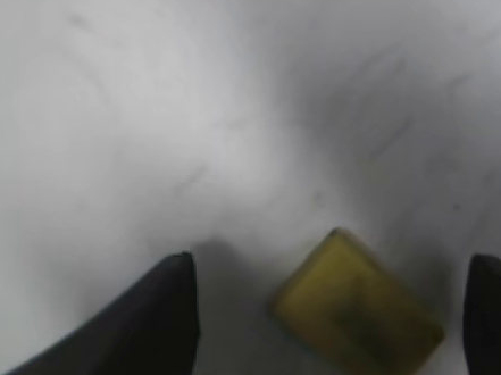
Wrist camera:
Input: Report the longest visible dimension of the eraser. Round it.
Output: 3 centimeters
Input: For the eraser, is its width over 1.1 centimeters? (yes/no)
Output: yes
